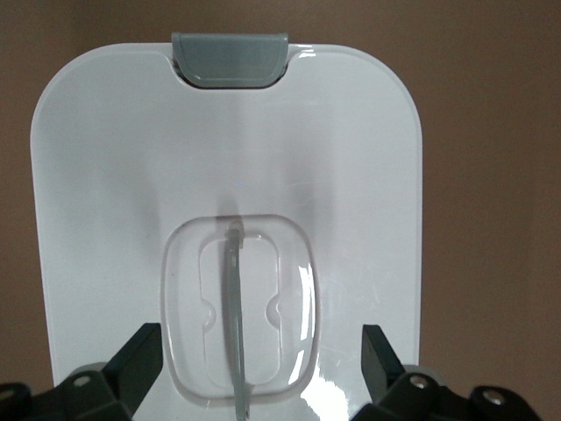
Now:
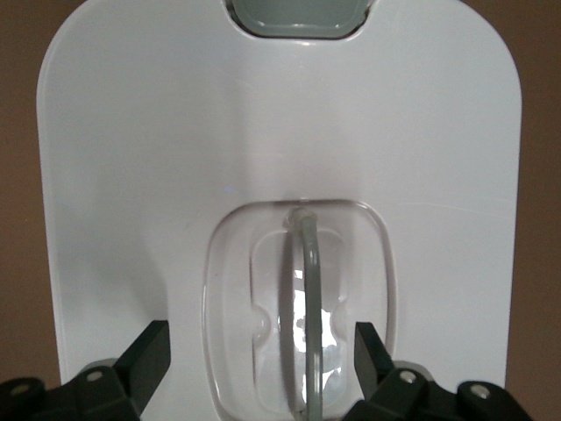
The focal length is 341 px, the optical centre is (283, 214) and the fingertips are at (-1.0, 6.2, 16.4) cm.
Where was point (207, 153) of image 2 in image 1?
[161, 179]
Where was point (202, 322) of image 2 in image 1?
[162, 311]
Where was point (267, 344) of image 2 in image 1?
[214, 330]
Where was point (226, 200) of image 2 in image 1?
[178, 215]
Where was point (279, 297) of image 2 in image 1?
[222, 292]
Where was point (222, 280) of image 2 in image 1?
[177, 278]
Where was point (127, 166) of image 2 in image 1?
[98, 190]
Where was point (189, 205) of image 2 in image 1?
[149, 220]
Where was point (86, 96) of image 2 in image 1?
[66, 136]
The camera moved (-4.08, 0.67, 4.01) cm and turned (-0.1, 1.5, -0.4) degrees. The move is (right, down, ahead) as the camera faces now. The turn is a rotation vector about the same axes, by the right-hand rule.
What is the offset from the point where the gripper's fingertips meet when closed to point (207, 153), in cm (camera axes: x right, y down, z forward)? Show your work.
Match in image 1: (161, 179)
Lens distortion: small
Without the rotation = (161, 179) rotated by (0.1, -1.5, 0.4) degrees = (151, 177)
Disparity in x = 151 − 207 = -56 px
Pixels from centre = 151 − 283 = -132 px
Depth = (focal length × move right − pixels from centre × move ahead) ÷ disparity = (341 × (-4.08) − (-132) × 4.01) ÷ (-56) = (-1391.28 − (-529.32)) ÷ (-56) = -861.96 ÷ (-56) = 15.4 cm
Right of the camera = (x − centre x) × depth ÷ focal length = (207 − 283) × 15.4 ÷ 341 = -3.4 cm
Down from the camera = (y − centre y) × depth ÷ focal length = (153 − 214) × 15.4 ÷ 341 = -2.8 cm
From the fingertips = (right, down, depth) − fingertips = (-3.4, -2.8, 15.4) − (-1.0, 6.2, 16.4) = (-2.4, -9.0, -1.0) cm
Between the fingers? no
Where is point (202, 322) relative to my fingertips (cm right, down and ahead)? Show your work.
Match in image 1: (162, 311)
Lens distortion: small
Without the rotation = (162, 311) rotated by (0.1, -1.5, 0.4) degrees = (151, 310)
Disparity in x = 151 − 202 = -51 px
Pixels from centre = 151 − 283 = -132 px
Depth = (focal length × move right − pixels from centre × move ahead) ÷ disparity = (341 × (-4.08) − (-132) × 4.01) ÷ (-51) = (-1391.28 − (-529.32)) ÷ (-51) = -861.96 ÷ (-51) = 16.9 cm
Right of the camera = (x − centre x) × depth ÷ focal length = (202 − 283) × 16.9 ÷ 341 = -4.0 cm
Down from the camera = (y − centre y) × depth ÷ focal length = (322 − 214) × 16.9 ÷ 341 = 5.4 cm
From the fingertips = (right, down, depth) − fingertips = (-4.0, 5.4, 16.9) − (-1.0, 6.2, 16.4) = (-3.0, -0.8, 0.5) cm
Between the fingers? maybe
